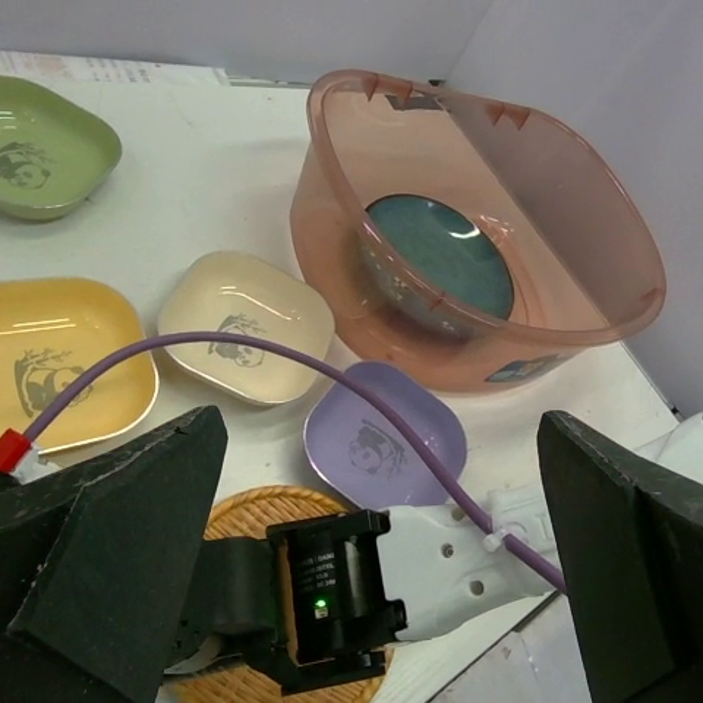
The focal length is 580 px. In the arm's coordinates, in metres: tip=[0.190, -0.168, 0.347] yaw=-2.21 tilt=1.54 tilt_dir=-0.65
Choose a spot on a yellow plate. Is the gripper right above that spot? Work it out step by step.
Yellow plate: at (18, 337)
Going straight down, the gripper lands at: (167, 646)
Offset right in the picture ~ -0.163 m
Offset up in the picture ~ 0.201 m
Picture right, in the arm's axes = (cos(yaw), sin(yaw)) = (cos(-2.21), sin(-2.21)) = (-0.597, -0.803)
Picture up, in the arm's axes = (-sin(yaw), cos(yaw)) = (0.803, -0.597)
Move = offset right * picture right + offset up * picture up = -0.163 * (-0.597, -0.803) + 0.201 * (0.803, -0.597) = (0.259, 0.011) m
Target = tip + move = (0.190, -0.168) + (0.259, 0.011) = (0.449, -0.157) m
Distance to move = sqrt(0.259**2 + 0.011**2) = 0.259 m
Lined up (within 0.02 m)? 0.259 >= 0.02, so no
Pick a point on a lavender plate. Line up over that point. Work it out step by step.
Lavender plate: at (356, 450)
Going straight down, the gripper lands at: (167, 646)
Offset right in the picture ~ 0.125 m
Offset up in the picture ~ 0.177 m
Picture right, in the arm's axes = (cos(yaw), sin(yaw)) = (cos(-2.21), sin(-2.21)) = (-0.597, -0.803)
Picture up, in the arm's axes = (-sin(yaw), cos(yaw)) = (0.803, -0.597)
Move = offset right * picture right + offset up * picture up = 0.125 * (-0.597, -0.803) + 0.177 * (0.803, -0.597) = (0.068, -0.206) m
Target = tip + move = (0.190, -0.168) + (0.068, -0.206) = (0.258, -0.374) m
Distance to move = sqrt(0.068**2 + (-0.206)**2) = 0.217 m
Already lined up (within 0.02 m)? 0.217 >= 0.02, so no
